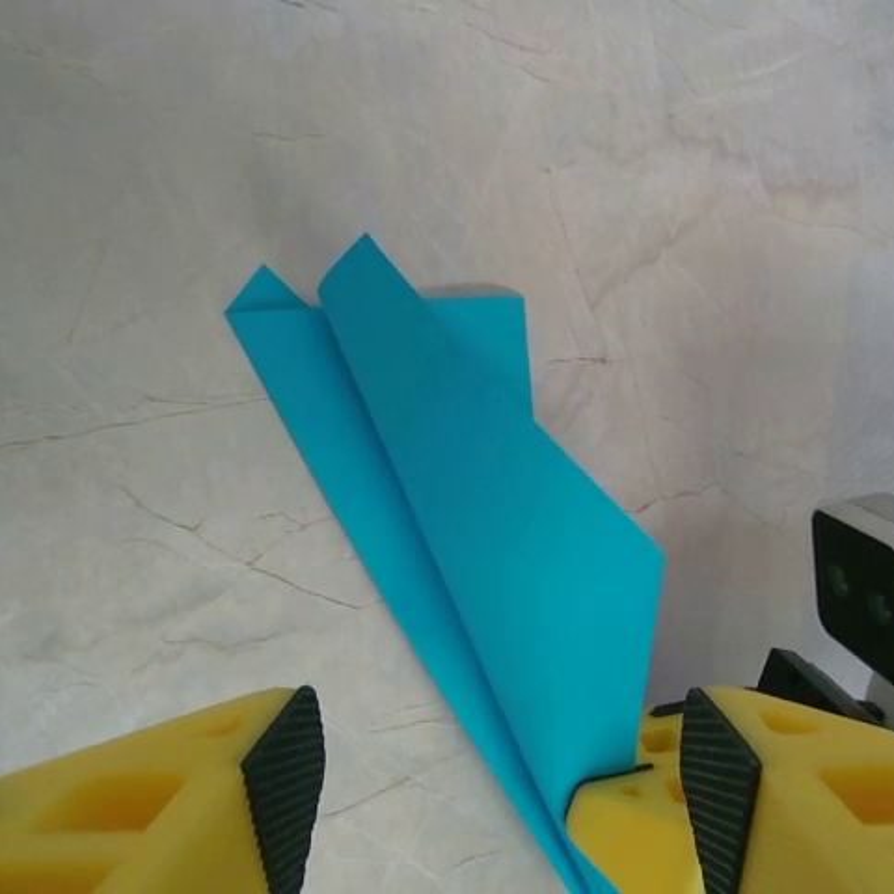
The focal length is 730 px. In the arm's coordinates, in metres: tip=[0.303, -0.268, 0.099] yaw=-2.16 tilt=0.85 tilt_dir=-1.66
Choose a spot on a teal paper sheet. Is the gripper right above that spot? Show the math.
Teal paper sheet: at (518, 582)
Going straight down, the gripper lands at: (221, 599)
Error right in the picture ≈ 0.057 m
Error up in the picture ≈ -0.003 m
Picture right, in the arm's axes = (cos(yaw), sin(yaw)) = (cos(-2.16), sin(-2.16)) = (-0.556, -0.831)
Picture up, in the arm's axes = (-sin(yaw), cos(yaw)) = (0.831, -0.556)
Move = error right · picture right + error up · picture up = 0.057 · (-0.556, -0.831) + (-0.003) · (0.831, -0.556) = (-0.034, -0.046) m
Target = tip + move = (0.303, -0.268) + (-0.034, -0.046) = (0.269, -0.314) m
Distance to move = √((-0.034)² + (-0.046)²) = 0.057 m
Lined up (within 0.02 m)? 0.057 ≥ 0.02, so no
